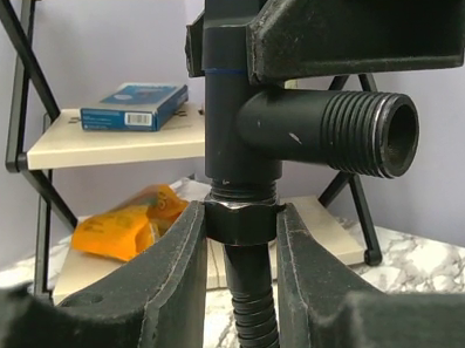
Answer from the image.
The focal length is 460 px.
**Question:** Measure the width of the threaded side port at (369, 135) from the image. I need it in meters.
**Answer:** 0.023m

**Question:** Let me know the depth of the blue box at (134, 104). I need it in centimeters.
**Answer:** 68.7cm

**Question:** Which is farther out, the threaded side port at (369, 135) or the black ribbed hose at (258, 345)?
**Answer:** the black ribbed hose

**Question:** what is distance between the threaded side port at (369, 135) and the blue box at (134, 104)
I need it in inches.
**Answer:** 24.8in

